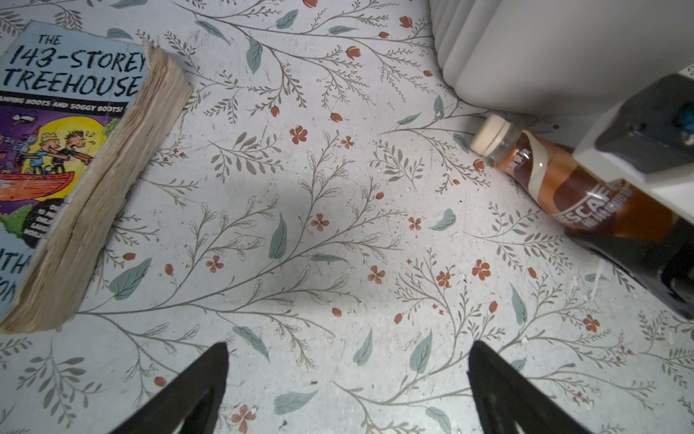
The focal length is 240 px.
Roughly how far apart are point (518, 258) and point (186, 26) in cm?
37.4

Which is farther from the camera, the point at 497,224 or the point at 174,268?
the point at 497,224

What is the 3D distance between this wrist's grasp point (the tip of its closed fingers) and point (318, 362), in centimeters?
10.4

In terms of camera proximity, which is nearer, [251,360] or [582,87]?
[251,360]

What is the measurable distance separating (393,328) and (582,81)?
0.240 metres

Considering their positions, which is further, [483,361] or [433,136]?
[433,136]

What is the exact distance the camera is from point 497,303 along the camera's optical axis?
207mm

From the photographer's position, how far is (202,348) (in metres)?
0.177

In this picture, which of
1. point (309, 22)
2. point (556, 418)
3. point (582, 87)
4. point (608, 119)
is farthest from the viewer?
point (309, 22)

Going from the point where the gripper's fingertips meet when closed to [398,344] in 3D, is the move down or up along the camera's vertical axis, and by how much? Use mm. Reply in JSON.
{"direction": "down", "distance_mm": 42}

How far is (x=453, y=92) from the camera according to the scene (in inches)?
10.00

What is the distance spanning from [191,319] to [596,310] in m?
0.338

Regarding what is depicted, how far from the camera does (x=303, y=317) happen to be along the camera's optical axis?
7.43 inches

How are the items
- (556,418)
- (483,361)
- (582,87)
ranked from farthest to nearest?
(582,87) > (483,361) > (556,418)

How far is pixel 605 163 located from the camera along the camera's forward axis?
0.136 metres

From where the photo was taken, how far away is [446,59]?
22.7cm

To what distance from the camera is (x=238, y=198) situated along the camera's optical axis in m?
0.205

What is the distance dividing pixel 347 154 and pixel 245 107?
0.338ft

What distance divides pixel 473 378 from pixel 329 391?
124mm

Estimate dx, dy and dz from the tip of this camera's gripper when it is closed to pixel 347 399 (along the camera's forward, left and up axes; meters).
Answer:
(0.085, -0.001, -0.074)

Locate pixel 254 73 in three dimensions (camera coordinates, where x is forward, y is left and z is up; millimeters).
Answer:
(234, 89, 129)

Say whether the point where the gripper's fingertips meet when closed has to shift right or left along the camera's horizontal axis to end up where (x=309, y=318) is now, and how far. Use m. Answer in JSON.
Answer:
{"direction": "left", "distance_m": 0.028}

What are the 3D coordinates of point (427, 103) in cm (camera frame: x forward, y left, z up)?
(24.7, -8.1, 10.8)

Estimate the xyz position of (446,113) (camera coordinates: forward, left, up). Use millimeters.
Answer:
(247, -101, 98)

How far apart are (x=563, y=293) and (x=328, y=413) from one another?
22.0cm

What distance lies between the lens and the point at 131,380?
16.8cm

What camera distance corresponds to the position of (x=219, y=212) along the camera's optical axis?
0.657 feet
